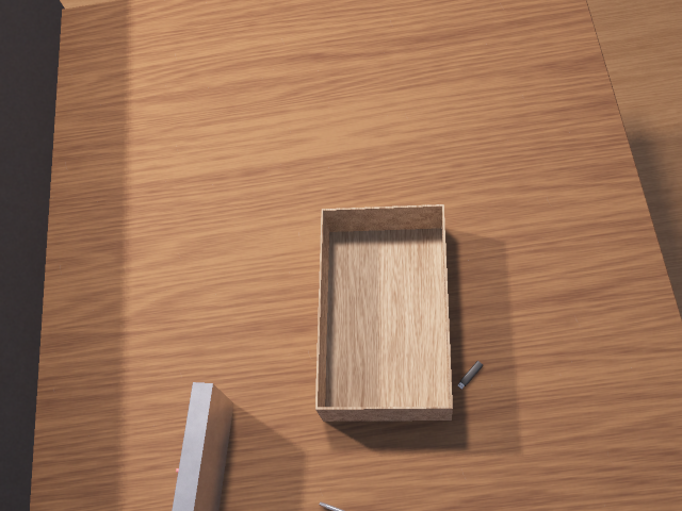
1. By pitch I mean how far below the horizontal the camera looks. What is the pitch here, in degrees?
65
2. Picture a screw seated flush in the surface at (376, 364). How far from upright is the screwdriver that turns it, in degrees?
0
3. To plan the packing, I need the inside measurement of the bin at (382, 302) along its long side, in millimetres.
292
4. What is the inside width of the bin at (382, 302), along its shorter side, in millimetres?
174
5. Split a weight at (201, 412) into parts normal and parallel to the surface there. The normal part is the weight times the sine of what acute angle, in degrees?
89
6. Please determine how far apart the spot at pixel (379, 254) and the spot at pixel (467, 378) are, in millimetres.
231
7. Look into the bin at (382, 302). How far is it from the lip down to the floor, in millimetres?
74
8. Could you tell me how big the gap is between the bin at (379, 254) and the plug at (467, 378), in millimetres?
10
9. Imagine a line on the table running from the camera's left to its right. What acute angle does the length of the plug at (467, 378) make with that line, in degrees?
47
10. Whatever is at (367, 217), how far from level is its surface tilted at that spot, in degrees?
90
